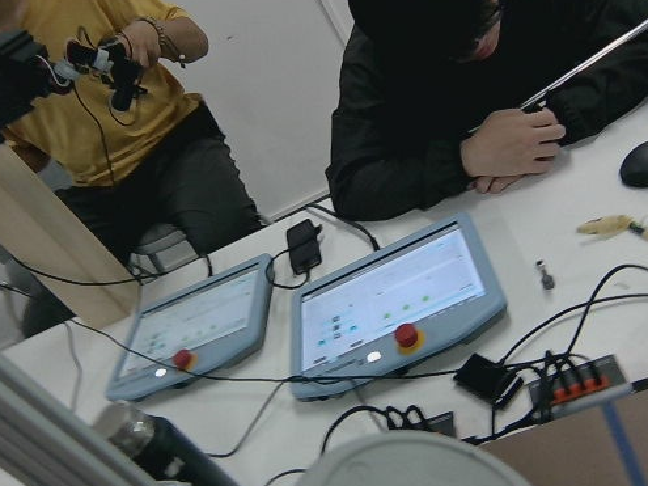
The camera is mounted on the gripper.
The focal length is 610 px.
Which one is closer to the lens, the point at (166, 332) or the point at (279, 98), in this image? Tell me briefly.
The point at (166, 332), I think.
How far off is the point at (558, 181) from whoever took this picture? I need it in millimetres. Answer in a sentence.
The depth is 862 mm.
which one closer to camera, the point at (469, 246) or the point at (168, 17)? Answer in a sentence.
It's the point at (469, 246).
